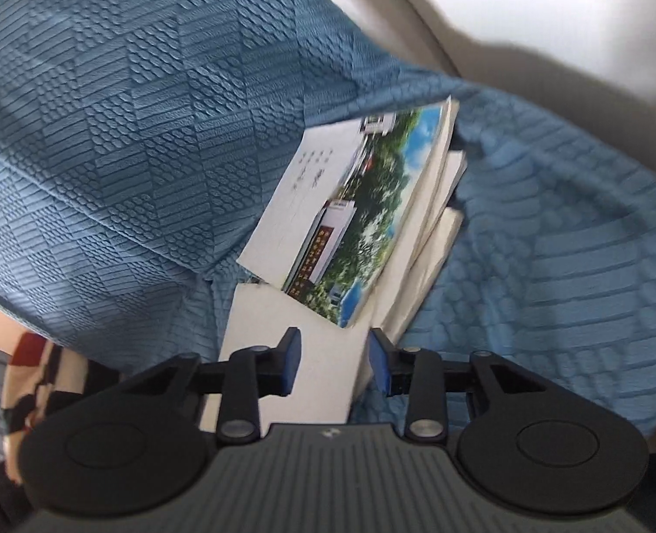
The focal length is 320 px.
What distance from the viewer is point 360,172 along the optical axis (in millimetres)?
229

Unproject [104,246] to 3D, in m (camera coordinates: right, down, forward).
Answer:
(-0.269, -0.024, 0.320)

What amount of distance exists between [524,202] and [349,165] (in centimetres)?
14.1

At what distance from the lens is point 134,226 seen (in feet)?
1.019

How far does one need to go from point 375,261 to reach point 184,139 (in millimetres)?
231

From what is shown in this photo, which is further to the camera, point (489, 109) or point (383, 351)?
point (489, 109)

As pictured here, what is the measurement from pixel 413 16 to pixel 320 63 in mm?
172

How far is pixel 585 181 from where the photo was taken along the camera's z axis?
0.112 metres

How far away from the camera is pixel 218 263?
35.9cm

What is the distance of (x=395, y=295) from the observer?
166 mm

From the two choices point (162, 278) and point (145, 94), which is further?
point (162, 278)

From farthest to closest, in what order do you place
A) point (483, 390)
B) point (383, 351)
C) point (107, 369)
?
point (107, 369)
point (383, 351)
point (483, 390)

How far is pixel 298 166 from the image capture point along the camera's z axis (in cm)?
30.1

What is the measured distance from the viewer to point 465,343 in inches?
5.20

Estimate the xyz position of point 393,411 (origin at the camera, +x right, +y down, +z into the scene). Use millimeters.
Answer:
(32, 71, 144)

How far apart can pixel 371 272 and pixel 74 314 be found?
46.9cm

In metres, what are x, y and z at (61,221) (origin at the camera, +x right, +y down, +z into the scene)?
(-0.314, -0.054, 0.282)

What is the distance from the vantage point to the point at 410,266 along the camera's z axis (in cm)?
16.7

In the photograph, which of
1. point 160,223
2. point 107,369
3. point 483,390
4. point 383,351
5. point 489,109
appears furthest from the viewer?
point 107,369

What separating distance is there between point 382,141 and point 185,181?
20.6 centimetres

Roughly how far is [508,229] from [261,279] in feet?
0.656

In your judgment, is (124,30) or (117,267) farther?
(117,267)

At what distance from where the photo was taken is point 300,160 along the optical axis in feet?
0.990
